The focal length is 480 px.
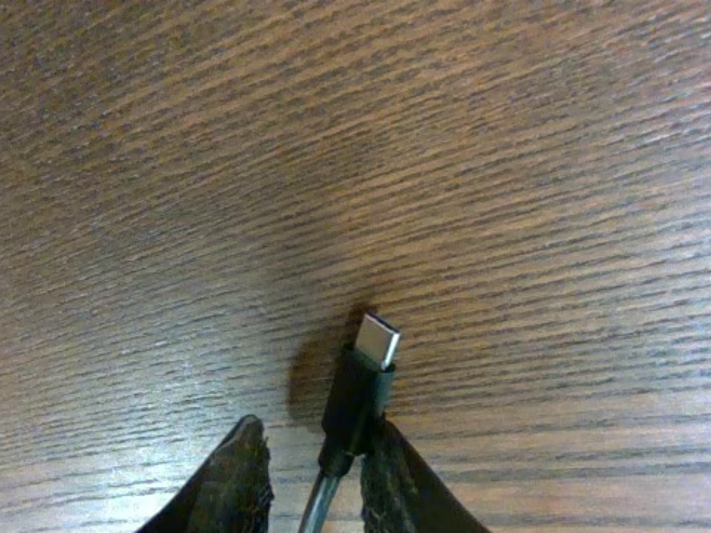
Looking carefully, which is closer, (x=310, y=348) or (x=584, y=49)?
(x=584, y=49)

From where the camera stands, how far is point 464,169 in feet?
0.26

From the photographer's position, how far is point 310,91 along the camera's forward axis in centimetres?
8.1

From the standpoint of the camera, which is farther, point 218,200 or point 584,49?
point 218,200

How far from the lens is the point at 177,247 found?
0.10 meters

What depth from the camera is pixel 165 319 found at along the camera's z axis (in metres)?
0.10

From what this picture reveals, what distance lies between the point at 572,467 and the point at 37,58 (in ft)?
0.43

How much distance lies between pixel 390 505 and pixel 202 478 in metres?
0.03

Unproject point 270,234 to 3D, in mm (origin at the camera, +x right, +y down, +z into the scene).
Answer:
(-16, -6, 91)

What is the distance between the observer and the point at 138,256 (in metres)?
0.10

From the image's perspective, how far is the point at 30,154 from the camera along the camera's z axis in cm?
9.7

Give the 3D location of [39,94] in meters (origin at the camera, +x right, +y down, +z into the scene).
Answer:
(-0.064, -0.035, 0.092)

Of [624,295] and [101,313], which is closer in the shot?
[624,295]

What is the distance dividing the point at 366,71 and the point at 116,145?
2.04 inches

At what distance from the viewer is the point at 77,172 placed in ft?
0.31

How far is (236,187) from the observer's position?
0.09 meters

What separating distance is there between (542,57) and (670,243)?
0.03m
